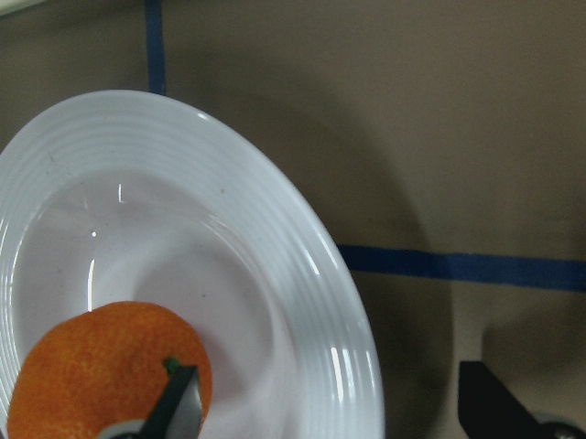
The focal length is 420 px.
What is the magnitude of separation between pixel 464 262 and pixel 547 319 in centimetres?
3.0

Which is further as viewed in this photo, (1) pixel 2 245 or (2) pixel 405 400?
(1) pixel 2 245

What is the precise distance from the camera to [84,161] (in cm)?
18.1

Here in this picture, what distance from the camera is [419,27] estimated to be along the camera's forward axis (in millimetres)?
141

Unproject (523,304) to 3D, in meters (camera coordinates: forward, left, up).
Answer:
(0.138, -0.074, -0.029)

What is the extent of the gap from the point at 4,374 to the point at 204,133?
0.615 feet

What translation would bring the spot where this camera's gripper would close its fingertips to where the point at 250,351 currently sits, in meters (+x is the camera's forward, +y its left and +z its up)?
(0.022, 0.031, 0.002)

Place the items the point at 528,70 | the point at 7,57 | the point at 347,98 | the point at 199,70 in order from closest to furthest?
1. the point at 528,70
2. the point at 347,98
3. the point at 199,70
4. the point at 7,57

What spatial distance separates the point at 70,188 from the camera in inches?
7.51

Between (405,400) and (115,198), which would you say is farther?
(115,198)

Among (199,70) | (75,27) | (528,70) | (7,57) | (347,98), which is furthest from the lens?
(7,57)

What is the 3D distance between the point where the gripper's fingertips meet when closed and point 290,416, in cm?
2.3

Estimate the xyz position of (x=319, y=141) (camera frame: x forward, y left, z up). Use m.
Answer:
(0.162, -0.008, 0.029)

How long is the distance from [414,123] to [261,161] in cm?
5.4

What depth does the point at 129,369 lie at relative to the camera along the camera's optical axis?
15.2 cm

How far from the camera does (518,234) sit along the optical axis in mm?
136

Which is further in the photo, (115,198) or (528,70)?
(115,198)

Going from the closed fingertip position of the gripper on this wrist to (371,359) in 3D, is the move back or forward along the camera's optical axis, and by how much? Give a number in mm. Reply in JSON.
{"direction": "back", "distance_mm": 27}

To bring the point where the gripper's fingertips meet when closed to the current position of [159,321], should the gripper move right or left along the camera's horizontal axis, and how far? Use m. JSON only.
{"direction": "left", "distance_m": 0.067}

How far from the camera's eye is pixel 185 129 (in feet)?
0.494

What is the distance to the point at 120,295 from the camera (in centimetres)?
21.0

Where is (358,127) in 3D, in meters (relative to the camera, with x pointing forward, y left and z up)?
(0.154, -0.022, 0.033)

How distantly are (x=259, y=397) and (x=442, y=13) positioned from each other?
0.163m

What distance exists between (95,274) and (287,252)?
0.398 feet

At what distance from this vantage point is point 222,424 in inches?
7.66

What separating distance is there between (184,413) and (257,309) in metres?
0.054

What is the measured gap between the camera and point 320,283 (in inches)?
5.38
